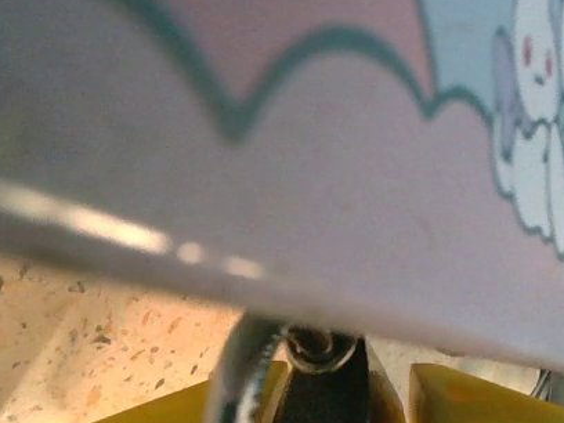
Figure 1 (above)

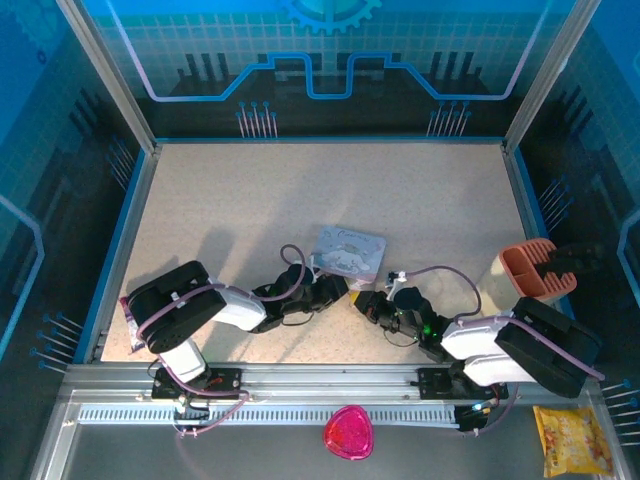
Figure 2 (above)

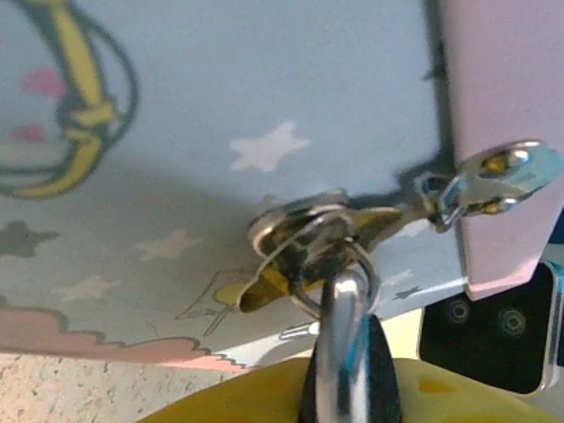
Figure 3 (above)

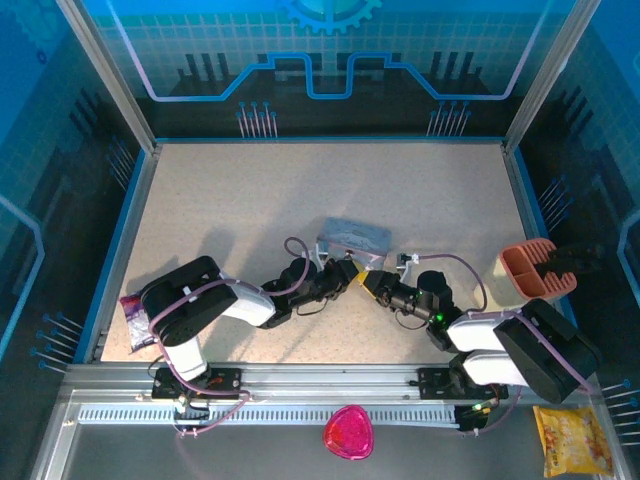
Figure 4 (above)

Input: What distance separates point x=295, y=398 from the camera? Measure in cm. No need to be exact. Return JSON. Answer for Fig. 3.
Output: {"value_cm": 8}
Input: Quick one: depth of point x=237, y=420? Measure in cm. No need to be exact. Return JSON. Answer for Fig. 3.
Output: {"value_cm": 7}
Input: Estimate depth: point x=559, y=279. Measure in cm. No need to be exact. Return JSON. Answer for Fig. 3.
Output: {"value_cm": 16}
